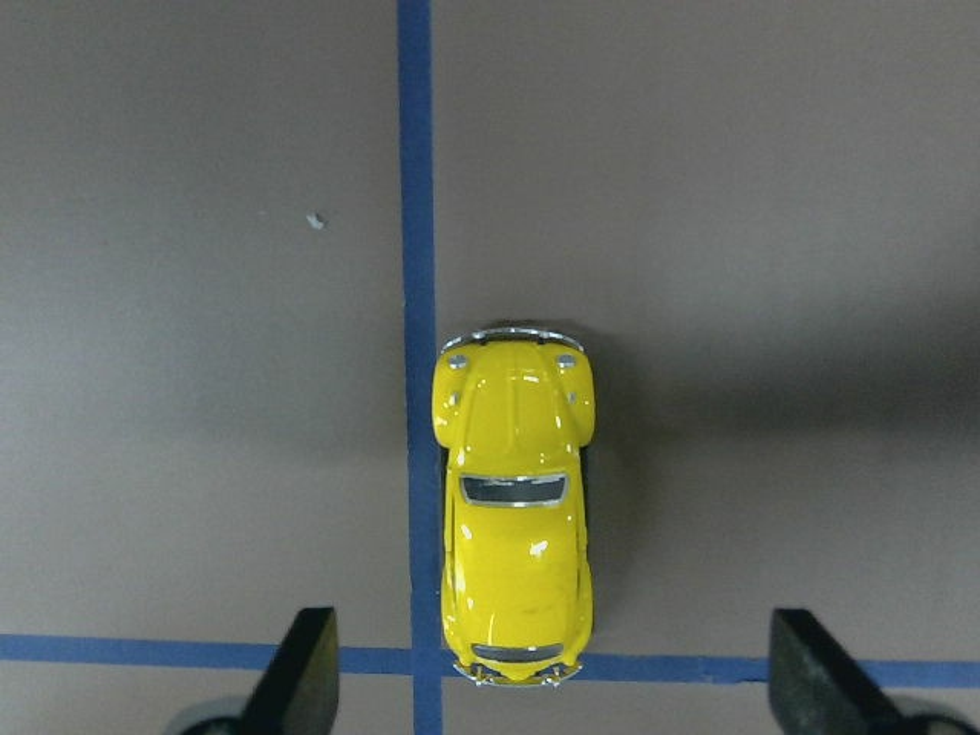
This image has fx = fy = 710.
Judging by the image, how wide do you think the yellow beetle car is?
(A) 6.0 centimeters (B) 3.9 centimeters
(B)
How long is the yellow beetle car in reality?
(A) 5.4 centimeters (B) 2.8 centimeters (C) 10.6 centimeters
(C)
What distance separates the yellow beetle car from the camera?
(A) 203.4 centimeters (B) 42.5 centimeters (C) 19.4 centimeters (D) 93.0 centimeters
(C)
